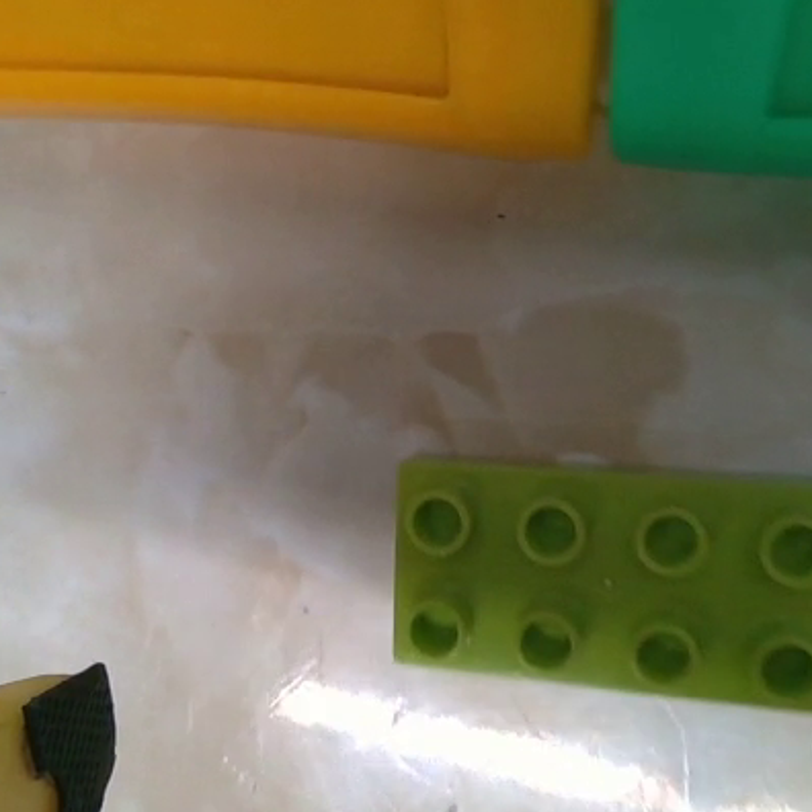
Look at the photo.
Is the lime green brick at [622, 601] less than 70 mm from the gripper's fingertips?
yes
